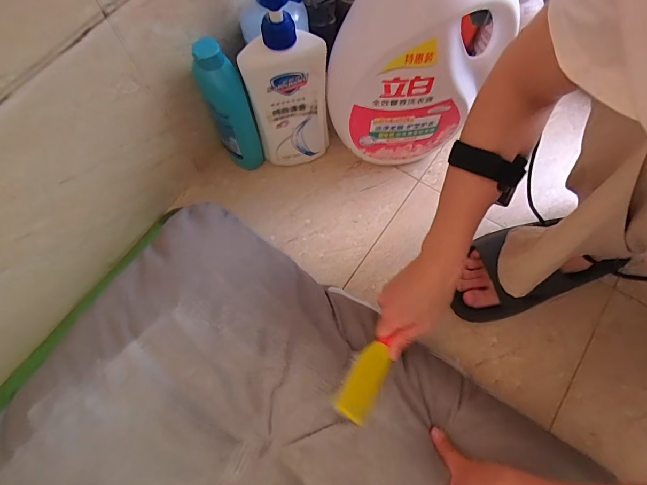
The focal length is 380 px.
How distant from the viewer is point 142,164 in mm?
478

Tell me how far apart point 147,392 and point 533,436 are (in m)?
0.407

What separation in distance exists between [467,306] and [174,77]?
466mm

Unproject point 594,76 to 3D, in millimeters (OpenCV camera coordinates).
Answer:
(152, -93, 211)

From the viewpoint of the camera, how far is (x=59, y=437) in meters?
0.381

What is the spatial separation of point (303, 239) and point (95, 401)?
313 mm

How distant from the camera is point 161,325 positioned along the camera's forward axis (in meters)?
0.401

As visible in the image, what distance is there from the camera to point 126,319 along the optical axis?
40.7 cm

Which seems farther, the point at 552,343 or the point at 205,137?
the point at 205,137

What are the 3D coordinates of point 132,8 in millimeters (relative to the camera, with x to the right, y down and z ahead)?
(-185, -226, 362)

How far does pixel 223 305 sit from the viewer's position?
409 mm

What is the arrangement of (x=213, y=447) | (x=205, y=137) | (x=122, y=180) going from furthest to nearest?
(x=205, y=137) > (x=122, y=180) > (x=213, y=447)

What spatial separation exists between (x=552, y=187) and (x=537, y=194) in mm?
23

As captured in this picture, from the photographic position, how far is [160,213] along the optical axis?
1.857 feet

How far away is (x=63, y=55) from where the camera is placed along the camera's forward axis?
0.332 meters

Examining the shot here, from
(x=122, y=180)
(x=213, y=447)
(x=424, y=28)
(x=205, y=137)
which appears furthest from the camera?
(x=205, y=137)

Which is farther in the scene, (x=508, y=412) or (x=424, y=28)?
(x=508, y=412)

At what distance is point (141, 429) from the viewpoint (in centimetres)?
39.2

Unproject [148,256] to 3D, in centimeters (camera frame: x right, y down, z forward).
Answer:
(-21.1, 1.6, 45.4)

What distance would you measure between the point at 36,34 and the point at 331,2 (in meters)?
0.332

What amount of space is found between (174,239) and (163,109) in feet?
0.525

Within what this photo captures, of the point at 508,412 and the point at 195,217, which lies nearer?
the point at 508,412

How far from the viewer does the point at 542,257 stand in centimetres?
33.1
